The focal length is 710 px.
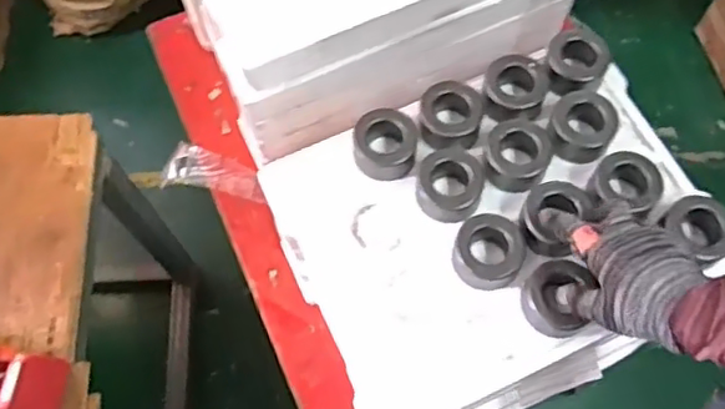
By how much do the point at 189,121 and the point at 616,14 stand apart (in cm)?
123.3

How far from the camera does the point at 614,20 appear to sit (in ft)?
5.652

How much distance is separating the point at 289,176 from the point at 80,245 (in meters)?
0.332

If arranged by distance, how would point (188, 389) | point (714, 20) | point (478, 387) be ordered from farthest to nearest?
1. point (714, 20)
2. point (188, 389)
3. point (478, 387)

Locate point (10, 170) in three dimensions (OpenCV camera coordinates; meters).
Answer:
(-0.440, -0.043, 0.889)

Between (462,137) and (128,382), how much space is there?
935mm

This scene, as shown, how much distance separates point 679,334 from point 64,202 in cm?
70.8

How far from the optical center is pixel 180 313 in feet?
4.675

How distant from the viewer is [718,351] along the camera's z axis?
0.468 m

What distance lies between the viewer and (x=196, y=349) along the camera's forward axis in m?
1.412

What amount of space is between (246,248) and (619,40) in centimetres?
126.0

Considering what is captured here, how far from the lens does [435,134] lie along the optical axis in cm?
68.2

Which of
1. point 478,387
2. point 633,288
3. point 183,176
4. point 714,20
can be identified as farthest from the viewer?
point 714,20

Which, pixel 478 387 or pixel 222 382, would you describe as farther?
pixel 222 382

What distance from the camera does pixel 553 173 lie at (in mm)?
689

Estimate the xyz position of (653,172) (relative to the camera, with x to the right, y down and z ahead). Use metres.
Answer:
(0.265, -0.029, 0.647)

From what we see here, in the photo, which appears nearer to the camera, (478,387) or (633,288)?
(633,288)

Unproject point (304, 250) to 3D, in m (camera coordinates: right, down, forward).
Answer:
(-0.055, 0.043, 0.674)

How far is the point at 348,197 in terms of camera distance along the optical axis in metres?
0.683

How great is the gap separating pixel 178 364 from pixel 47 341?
0.593 metres

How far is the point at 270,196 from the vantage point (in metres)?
0.690

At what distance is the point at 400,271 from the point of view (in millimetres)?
647

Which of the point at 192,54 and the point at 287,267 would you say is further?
the point at 192,54
